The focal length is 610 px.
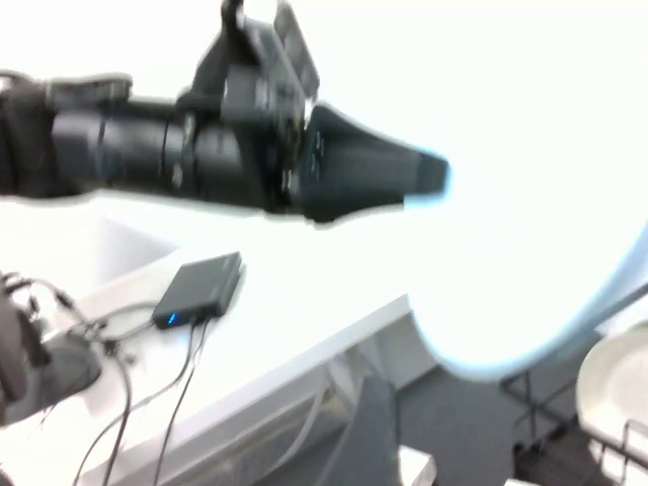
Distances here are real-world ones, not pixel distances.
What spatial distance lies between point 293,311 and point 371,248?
19.2 cm

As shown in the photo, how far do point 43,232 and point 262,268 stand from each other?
40.0 cm

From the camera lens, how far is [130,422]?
789mm

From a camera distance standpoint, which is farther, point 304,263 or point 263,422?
point 304,263

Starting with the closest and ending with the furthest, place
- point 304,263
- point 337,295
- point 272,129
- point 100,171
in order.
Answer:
point 272,129, point 100,171, point 337,295, point 304,263

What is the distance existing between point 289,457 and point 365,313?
0.722 feet

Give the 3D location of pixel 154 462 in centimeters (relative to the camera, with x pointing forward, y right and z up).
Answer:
(76.4, -20.6, -25.4)

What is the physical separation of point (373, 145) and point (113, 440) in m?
0.618

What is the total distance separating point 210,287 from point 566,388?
0.563 metres

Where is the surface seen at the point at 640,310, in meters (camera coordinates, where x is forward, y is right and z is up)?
(0.814, 0.418, -0.071)

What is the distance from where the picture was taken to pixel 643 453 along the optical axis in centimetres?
53.8

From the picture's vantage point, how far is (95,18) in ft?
3.054

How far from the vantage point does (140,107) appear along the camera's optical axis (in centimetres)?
31.2

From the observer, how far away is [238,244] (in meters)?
1.198

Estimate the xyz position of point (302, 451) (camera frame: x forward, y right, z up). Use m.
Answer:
(0.745, -0.024, -0.235)

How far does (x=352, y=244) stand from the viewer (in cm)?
105.2

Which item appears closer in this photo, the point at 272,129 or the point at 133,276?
the point at 272,129

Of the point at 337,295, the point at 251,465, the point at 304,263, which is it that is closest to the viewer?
the point at 251,465

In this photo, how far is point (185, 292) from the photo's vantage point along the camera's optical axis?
1029mm

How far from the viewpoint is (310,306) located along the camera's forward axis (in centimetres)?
90.8

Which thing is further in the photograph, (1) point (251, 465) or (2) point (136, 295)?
(2) point (136, 295)

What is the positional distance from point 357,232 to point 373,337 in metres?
0.259

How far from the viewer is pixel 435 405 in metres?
0.762
